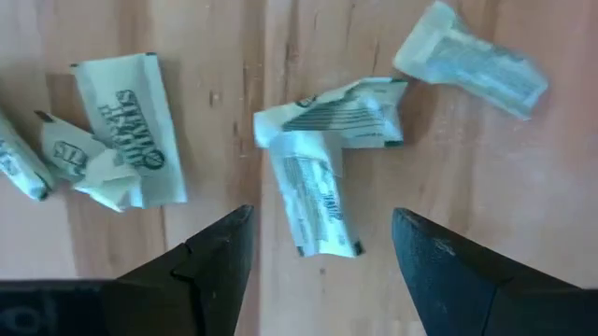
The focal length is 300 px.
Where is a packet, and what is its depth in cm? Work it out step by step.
Position in the image: (443, 56)
Edges: (412, 31), (536, 100)
Size in the image = √((536 - 412)² + (100 - 31)²) = 142 px
True size ≈ 5.7 cm
Distance = focal length × true size / size in the image = 300 × 5.7 / 142 = 12.0 cm
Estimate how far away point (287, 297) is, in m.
0.15
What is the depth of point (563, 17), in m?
0.12
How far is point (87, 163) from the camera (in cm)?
12.4
